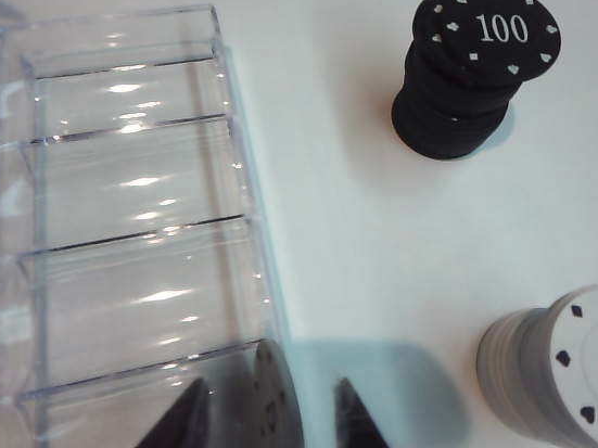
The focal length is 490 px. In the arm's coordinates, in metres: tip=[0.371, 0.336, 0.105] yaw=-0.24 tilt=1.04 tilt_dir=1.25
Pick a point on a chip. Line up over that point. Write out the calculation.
Chip: pixel (275, 405)
Where the gripper would land: (266, 392)
Offset right in the image ≈ 0.003 m
Offset up in the image ≈ -0.002 m
Image right, in the arm's axes = (cos(yaw), sin(yaw)) = (cos(-0.24), sin(-0.24)) = (0.971, -0.238)
Image up, in the arm's axes = (-sin(yaw), cos(yaw)) = (0.238, 0.971)
Move = offset right · image right + offset up · image up = 0.003 · (0.971, -0.238) + (-0.002) · (0.238, 0.971) = (0.002, -0.003) m
New position = tip + move = (0.371, 0.336) + (0.002, -0.003) = (0.373, 0.333) m
Length of the move = √(0.002² + (-0.003)²) = 0.004 m
Lined up before moving (within 0.02 m)? 0.004 < 0.02, so yes
